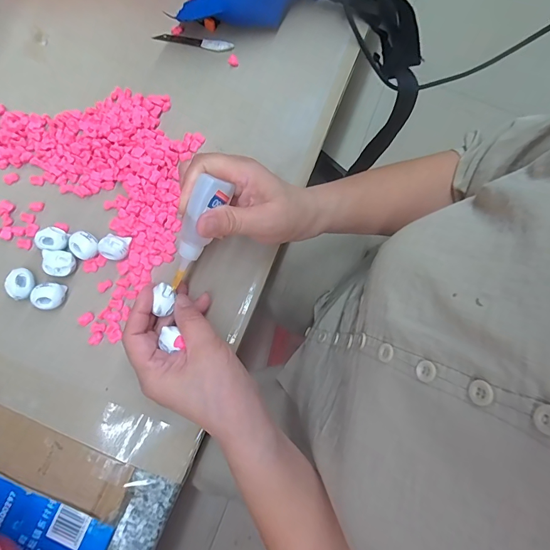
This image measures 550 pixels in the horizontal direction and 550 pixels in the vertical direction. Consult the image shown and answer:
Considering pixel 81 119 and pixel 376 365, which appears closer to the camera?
pixel 376 365

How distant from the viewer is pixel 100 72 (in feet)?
1.158

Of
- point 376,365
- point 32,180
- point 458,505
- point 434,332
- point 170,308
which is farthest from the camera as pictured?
point 32,180

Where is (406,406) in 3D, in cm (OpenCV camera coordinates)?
(7.5, 7.5, 23.4)

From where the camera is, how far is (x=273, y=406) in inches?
18.99

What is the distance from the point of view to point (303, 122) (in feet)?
1.235

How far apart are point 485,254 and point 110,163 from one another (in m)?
0.305

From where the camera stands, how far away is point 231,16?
0.365m

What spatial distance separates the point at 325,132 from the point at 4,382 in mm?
366

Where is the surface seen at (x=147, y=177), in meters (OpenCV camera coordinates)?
(-0.117, -0.089, 0.331)

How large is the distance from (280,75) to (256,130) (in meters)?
0.066

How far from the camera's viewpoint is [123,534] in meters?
0.302

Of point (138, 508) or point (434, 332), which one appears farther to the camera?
point (138, 508)

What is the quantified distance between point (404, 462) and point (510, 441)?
60 mm

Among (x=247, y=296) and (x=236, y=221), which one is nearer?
(x=236, y=221)

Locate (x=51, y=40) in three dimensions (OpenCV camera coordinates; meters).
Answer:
(-0.228, -0.239, 0.352)

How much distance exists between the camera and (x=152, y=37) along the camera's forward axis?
0.367 m

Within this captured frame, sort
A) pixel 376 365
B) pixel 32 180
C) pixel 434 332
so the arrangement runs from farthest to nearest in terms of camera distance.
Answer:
pixel 32 180, pixel 376 365, pixel 434 332

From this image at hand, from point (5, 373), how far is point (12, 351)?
1.8 centimetres

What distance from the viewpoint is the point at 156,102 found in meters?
0.348

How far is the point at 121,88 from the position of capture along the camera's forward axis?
0.348m

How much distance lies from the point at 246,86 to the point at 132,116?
4.62 inches

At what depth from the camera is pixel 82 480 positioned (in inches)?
11.73
